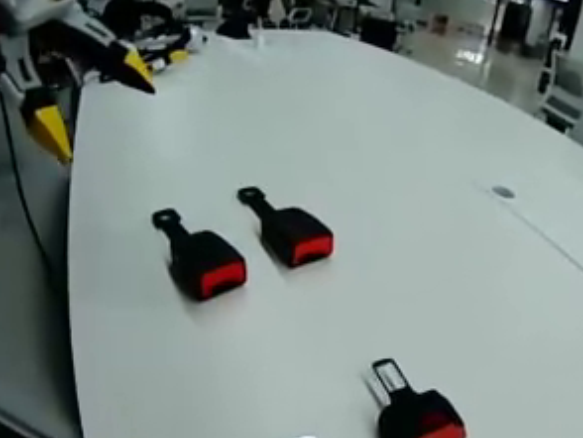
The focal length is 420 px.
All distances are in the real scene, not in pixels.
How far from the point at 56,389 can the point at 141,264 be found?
15.2cm

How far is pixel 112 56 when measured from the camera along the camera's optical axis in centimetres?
33.2

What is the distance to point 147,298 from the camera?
0.35 metres

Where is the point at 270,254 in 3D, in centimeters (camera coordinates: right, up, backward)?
(-2.1, -3.6, -42.1)

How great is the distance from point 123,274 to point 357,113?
608 millimetres

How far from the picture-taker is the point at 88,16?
1.095 feet

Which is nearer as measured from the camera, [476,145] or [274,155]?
[274,155]

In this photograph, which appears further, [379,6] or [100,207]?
[379,6]

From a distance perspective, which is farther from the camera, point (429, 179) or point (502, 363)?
point (429, 179)

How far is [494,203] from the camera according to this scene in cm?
57.4

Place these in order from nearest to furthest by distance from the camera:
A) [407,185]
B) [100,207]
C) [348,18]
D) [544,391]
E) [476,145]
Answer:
1. [544,391]
2. [100,207]
3. [407,185]
4. [476,145]
5. [348,18]

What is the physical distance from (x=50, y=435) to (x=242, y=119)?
624 millimetres

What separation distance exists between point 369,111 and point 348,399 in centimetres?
69.6

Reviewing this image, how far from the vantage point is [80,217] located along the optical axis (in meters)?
0.46

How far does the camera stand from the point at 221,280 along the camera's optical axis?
0.36 metres

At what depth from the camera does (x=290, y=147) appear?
655 mm

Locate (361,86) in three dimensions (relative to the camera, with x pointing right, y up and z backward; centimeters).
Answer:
(18.0, 35.4, -106.0)

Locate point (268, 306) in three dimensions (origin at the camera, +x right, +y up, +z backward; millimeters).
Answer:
(-20, -75, -359)

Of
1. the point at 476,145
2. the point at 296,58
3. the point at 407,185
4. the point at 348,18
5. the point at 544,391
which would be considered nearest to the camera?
the point at 544,391

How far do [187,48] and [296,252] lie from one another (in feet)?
3.80

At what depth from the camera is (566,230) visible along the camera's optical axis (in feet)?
1.76

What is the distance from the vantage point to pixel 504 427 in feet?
0.86

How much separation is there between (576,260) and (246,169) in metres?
0.47
